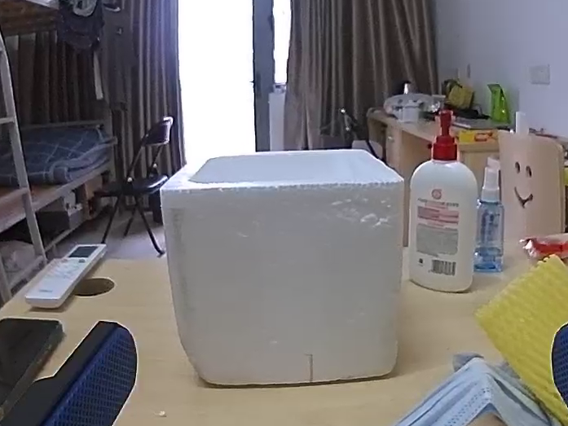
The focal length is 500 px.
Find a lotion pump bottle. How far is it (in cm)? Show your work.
Location: (443, 218)
Opposite edges: (441, 290), (446, 107)
Span in the image = sqrt((446 - 441)**2 + (290 - 107)**2) = 183 px
True span ~ 19.9 cm
Distance from the camera = focal length * true span / span in the image = 500 * 19.9 / 183 = 54.4 cm
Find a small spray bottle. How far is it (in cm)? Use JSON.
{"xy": [490, 222], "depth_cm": 58.7}
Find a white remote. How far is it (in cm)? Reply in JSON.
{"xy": [67, 275], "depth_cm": 52.1}
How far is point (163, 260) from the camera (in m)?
0.641
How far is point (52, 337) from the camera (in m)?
0.394
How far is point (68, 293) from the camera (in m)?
0.491
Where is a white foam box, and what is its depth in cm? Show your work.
Location: (287, 263)
Opposite edges: (169, 273), (403, 262)
Span in the image = sqrt((403 - 169)**2 + (273 - 262)**2) = 234 px
True span ~ 16.9 cm
Distance from the camera = focal length * true span / span in the image = 500 * 16.9 / 234 = 36.1 cm
